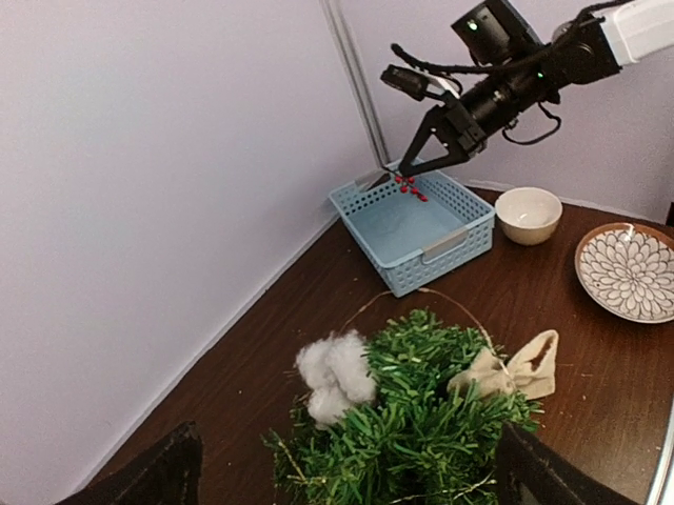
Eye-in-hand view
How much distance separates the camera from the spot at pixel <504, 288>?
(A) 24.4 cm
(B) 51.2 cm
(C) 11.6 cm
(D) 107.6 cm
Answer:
(B) 51.2 cm
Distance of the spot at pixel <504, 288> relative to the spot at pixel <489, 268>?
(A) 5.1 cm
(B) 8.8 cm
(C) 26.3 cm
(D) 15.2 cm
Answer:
(A) 5.1 cm
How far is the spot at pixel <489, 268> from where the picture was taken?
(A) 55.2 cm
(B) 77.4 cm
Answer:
(A) 55.2 cm
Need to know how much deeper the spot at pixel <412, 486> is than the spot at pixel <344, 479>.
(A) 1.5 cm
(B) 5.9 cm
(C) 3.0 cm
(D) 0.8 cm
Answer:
(C) 3.0 cm
